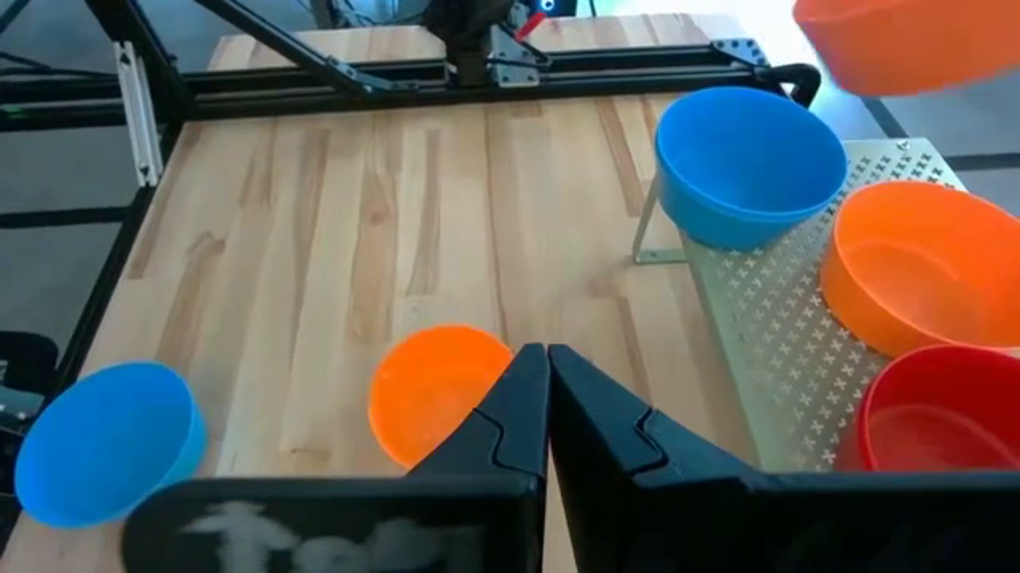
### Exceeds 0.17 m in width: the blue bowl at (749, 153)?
No

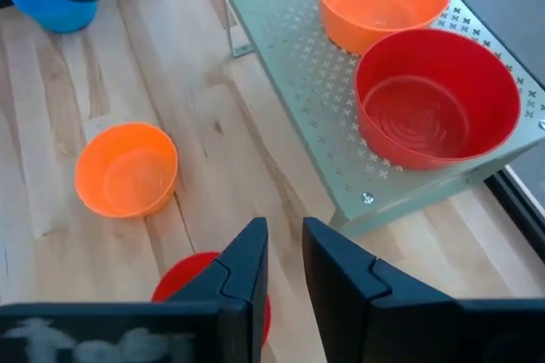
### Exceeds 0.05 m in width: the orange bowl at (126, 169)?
Yes

